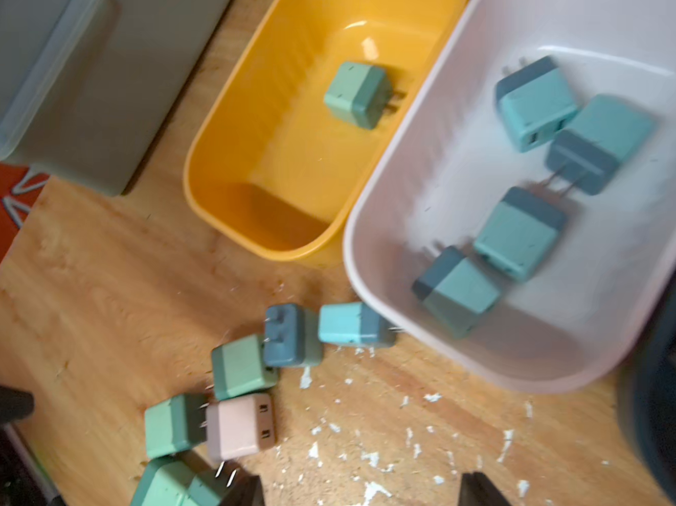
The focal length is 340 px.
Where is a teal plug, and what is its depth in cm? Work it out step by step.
Position in the image: (359, 95)
Edges: (334, 79), (385, 106)
Size in the image = √((385 - 334)² + (106 - 79)²) = 58 px
True size ≈ 4.9 cm
Depth = focal length · true size / size in the image = 340 · 4.9 / 58 = 28.7 cm
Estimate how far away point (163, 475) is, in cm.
27.5
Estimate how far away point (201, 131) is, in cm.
28.9
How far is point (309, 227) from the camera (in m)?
0.308
